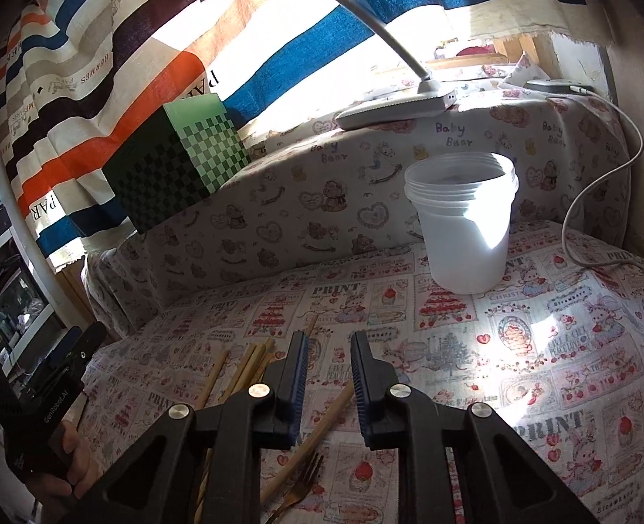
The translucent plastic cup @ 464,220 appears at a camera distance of 0.169 m.
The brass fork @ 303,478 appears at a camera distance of 0.131 m.
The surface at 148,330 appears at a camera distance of 0.416 m.
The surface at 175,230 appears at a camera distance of 0.361 m.
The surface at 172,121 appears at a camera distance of 0.241 m.
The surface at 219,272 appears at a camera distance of 0.396 m.
